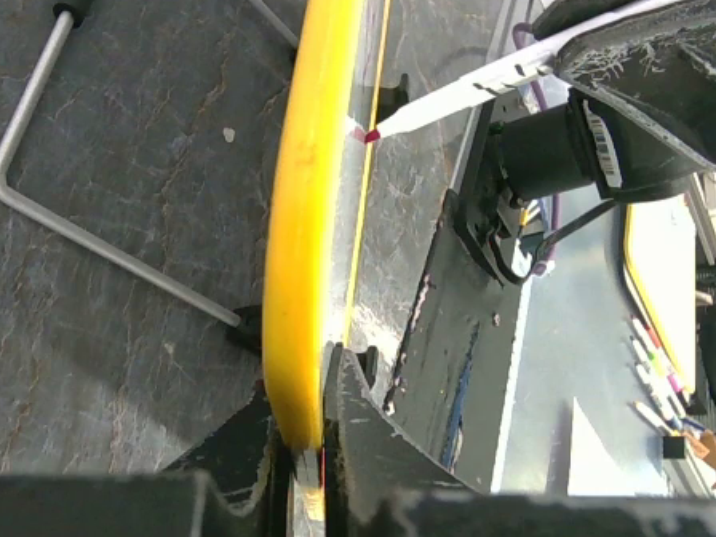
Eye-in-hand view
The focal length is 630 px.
Taking the spot at column 577, row 63 as the reference, how far behind it is the spot at column 494, row 400 in depth? About 0.234 m
Taking the spot at column 21, row 227 as the reference, how far behind it is the spot at column 190, row 211 in depth? About 0.057 m
Taking the spot at column 45, row 429 as the reference, how far behind it is the spot at column 390, row 398 in depth? About 0.149 m
Compute the norm of the vector from the spot at column 390, row 398 to the spot at column 45, row 429. About 0.187 m
